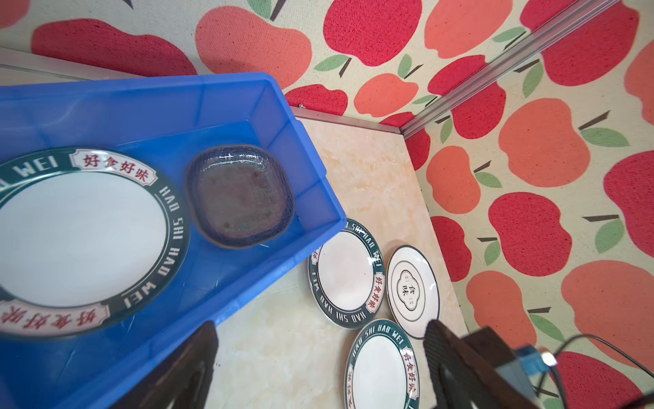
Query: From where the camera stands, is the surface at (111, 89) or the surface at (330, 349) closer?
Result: The surface at (111, 89).
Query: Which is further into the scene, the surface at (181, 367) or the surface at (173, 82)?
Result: The surface at (173, 82).
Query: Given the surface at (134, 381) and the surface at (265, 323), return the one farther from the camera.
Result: The surface at (265, 323).
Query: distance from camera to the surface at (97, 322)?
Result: About 0.216 metres.
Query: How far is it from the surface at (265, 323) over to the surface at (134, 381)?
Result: About 0.170 metres.
